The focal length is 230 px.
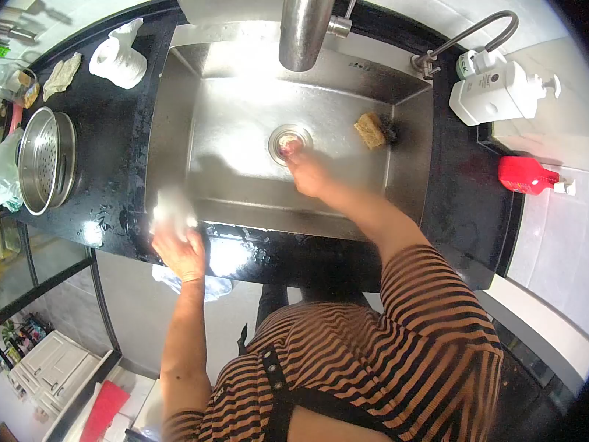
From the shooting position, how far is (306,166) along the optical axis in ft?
1.64

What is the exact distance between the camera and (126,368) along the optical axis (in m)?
1.15

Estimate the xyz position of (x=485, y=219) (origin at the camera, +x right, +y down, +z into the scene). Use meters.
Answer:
(0.497, -0.004, 0.431)

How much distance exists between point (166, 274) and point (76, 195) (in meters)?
0.32

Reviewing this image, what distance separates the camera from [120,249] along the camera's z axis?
0.39 m

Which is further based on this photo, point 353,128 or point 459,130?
point 353,128

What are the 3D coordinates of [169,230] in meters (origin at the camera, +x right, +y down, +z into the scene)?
(-0.212, 0.016, 0.347)

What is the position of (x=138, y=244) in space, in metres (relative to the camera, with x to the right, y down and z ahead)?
(-0.324, 0.049, 0.394)

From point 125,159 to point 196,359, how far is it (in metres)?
0.40

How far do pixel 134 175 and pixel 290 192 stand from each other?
431 mm

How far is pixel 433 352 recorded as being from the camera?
13.5 cm

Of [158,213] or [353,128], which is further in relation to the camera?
[353,128]

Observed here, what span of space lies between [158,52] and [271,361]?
1.895 feet

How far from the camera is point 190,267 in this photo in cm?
36.2

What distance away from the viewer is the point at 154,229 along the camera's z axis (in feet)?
1.19

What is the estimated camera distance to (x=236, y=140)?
1.905 ft

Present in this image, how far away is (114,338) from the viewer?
1.20 meters

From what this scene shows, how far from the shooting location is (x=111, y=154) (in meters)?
0.35

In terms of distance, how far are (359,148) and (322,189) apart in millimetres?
191

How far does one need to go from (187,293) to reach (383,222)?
347 millimetres
